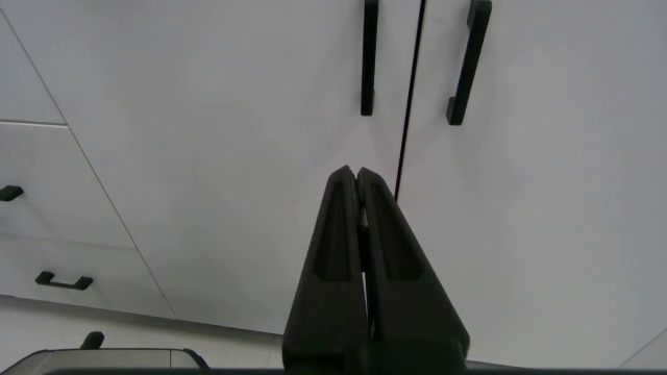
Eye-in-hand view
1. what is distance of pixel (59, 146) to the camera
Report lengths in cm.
About 40.4 centimeters
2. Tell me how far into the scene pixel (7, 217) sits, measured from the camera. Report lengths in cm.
About 52.4 centimeters
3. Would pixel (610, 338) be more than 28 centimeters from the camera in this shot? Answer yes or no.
Yes
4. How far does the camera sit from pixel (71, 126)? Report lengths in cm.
About 38.0 centimeters
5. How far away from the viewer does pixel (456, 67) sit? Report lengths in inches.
About 11.1 inches
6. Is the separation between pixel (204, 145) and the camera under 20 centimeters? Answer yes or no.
No
